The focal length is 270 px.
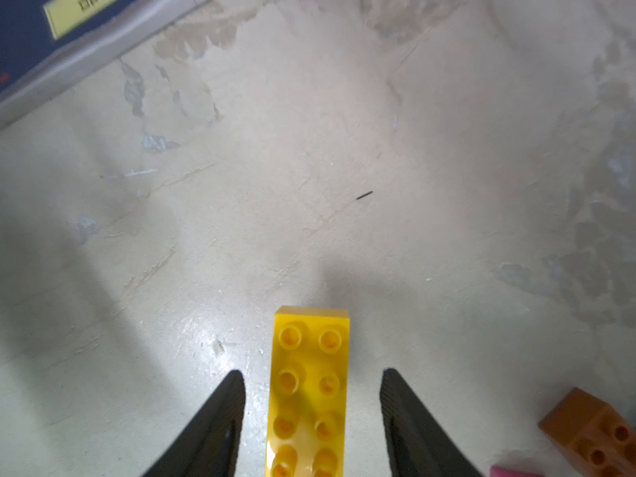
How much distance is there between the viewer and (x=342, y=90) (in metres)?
0.181

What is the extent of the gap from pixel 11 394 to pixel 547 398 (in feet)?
1.106

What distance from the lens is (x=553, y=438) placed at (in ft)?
0.500

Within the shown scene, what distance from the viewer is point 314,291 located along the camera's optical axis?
17.2cm

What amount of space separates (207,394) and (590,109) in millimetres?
298

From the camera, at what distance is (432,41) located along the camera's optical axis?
182 millimetres

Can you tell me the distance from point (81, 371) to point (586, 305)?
31.9 centimetres

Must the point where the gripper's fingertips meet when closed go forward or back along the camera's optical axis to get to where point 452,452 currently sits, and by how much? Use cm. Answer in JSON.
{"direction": "back", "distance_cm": 3.3}

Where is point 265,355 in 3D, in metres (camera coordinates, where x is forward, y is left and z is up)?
(0.170, 0.033, -0.069)

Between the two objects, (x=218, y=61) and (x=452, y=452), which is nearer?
(x=452, y=452)

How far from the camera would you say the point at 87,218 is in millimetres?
178

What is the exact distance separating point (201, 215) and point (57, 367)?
132 millimetres

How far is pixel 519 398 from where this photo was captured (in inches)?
6.44

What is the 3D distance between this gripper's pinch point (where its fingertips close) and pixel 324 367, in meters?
0.015

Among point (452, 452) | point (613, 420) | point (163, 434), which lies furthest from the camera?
point (163, 434)

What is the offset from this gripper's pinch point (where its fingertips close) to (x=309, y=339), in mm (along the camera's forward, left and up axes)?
(15, 2, 11)

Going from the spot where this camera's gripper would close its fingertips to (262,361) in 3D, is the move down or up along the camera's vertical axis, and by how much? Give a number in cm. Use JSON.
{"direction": "down", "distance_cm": 2.3}

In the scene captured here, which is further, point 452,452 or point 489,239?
point 489,239

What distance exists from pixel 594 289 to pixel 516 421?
0.088m

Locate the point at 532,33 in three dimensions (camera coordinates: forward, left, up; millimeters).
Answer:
(181, -143, 127)

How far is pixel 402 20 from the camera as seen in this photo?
183mm

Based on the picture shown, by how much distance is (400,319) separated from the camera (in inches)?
6.65

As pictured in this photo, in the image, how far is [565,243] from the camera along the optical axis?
0.556 feet

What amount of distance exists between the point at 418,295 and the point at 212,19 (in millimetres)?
225

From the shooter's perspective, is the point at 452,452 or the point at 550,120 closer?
the point at 452,452

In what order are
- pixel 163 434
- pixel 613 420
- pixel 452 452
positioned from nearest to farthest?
pixel 452 452
pixel 613 420
pixel 163 434

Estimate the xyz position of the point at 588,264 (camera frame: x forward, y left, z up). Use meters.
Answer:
(0.168, -0.165, -0.015)
